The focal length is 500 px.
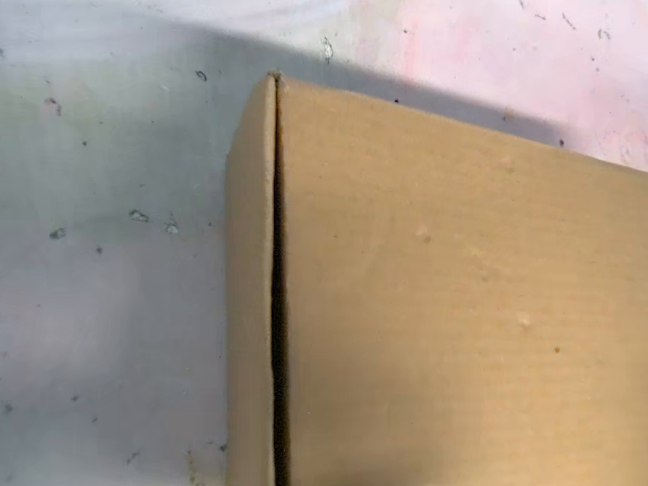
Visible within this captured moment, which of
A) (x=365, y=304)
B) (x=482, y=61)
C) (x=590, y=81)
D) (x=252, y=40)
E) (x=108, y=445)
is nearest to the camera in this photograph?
(x=365, y=304)

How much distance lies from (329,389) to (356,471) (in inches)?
0.77

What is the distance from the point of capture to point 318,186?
0.13 m

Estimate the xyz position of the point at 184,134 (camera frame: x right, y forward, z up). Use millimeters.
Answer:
(-42, 180, 30)

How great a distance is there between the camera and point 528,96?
240 mm

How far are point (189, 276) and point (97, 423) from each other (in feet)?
0.15

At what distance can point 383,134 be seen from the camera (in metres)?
0.14

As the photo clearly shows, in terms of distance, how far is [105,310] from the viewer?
0.522 feet

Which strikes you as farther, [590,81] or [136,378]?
[590,81]

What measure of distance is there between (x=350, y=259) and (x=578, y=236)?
82 mm

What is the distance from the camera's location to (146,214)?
170 millimetres

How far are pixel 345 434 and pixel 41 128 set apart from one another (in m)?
0.12

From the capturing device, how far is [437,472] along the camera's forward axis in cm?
12.0

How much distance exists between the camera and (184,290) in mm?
167

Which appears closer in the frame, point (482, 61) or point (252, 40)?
point (252, 40)

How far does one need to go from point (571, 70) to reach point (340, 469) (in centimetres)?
22.8

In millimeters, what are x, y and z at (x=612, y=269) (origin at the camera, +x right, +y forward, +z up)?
(99, 160, -8)

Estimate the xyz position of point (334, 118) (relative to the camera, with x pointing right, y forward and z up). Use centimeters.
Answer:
(0.4, 13.7, 2.8)

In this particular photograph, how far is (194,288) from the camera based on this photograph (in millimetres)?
168

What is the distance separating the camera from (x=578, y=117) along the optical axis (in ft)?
0.82

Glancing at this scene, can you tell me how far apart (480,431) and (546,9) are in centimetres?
21.1

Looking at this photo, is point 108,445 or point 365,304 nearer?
point 365,304

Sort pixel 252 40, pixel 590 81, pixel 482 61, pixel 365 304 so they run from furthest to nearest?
pixel 590 81
pixel 482 61
pixel 252 40
pixel 365 304
